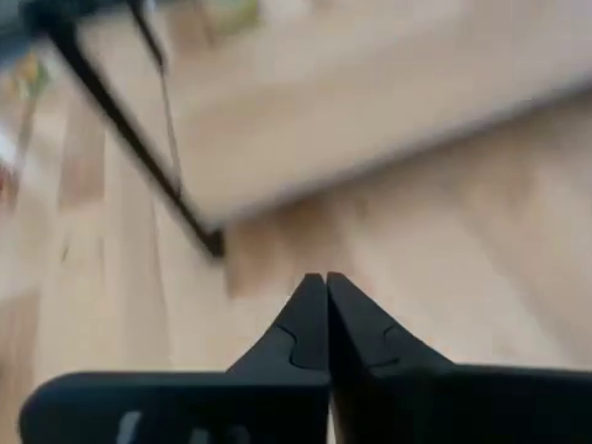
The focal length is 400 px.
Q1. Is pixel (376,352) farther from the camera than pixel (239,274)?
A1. no

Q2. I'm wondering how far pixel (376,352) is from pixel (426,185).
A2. about 22.7 cm

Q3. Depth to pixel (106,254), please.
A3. about 30.8 cm

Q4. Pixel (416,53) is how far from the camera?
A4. about 28.8 cm

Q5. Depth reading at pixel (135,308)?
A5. about 27.6 cm

